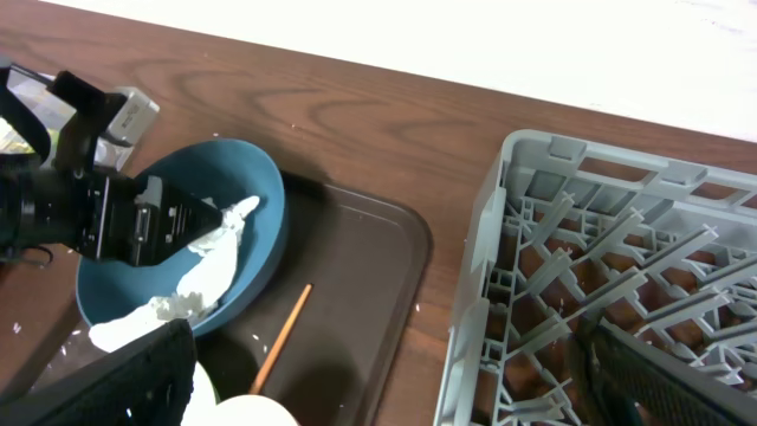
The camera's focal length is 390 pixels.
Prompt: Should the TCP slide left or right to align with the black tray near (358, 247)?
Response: Left for the black tray near (358, 247).

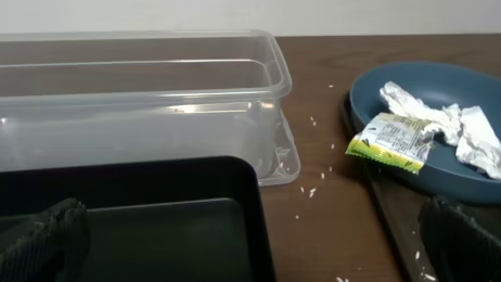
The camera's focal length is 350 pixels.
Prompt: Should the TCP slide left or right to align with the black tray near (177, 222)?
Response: Left for the black tray near (177, 222).

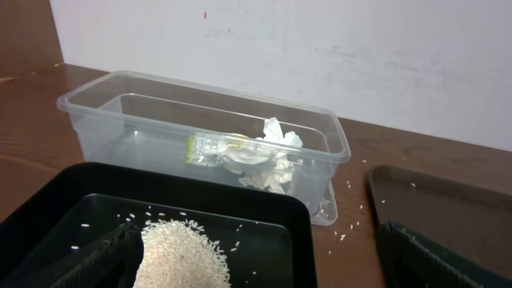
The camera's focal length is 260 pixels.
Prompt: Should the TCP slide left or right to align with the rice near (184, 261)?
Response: Left for the rice near (184, 261).

